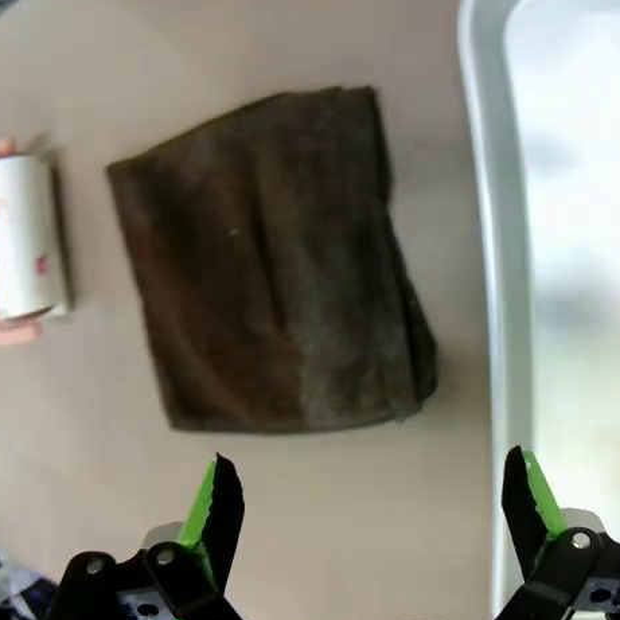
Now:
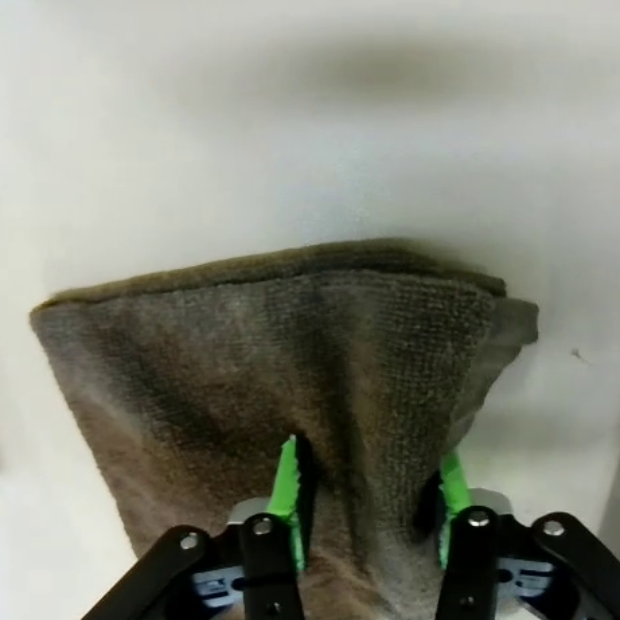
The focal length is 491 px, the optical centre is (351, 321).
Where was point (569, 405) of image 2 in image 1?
[420, 188]
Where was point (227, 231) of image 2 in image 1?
[214, 102]
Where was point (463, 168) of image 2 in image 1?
[328, 45]
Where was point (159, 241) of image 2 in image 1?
[182, 114]
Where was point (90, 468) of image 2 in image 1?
[135, 276]
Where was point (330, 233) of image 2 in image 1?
[263, 93]
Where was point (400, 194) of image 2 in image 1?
[296, 66]
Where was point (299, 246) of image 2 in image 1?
[248, 104]
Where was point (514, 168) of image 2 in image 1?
[356, 39]
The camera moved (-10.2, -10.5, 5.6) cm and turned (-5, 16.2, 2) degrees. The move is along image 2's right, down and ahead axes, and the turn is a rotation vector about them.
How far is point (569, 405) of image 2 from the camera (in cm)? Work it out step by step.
Match in image 1: (420, 188)
Lens distortion: too large to triangulate
Estimated depth ≈ 14.8 cm
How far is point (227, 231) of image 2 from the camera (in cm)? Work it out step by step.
Match in image 1: (214, 102)
Lens distortion: too large to triangulate
Estimated depth ≈ 13.8 cm
